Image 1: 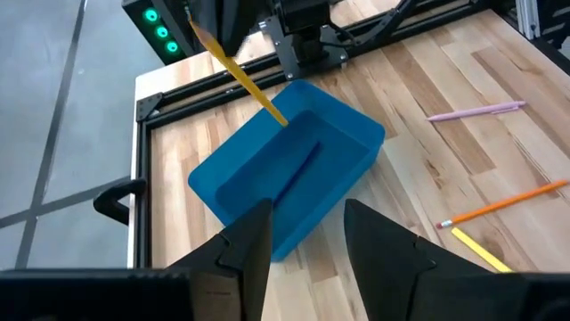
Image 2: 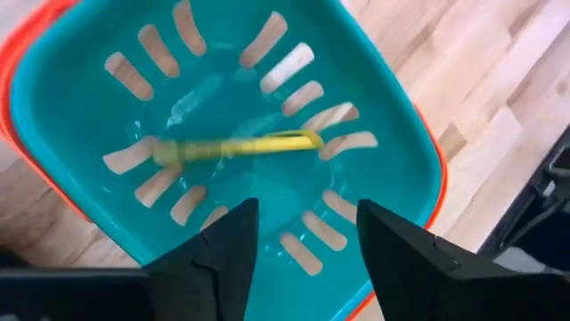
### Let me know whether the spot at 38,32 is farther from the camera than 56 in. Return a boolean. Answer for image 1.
true

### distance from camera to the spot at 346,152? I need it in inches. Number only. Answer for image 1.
18.7

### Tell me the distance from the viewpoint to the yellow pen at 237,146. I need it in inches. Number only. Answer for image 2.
9.4

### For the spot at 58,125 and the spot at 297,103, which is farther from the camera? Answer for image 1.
spot at 58,125

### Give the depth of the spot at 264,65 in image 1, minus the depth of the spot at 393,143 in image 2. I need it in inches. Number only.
15.9

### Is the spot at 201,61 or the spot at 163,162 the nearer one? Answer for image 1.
spot at 163,162

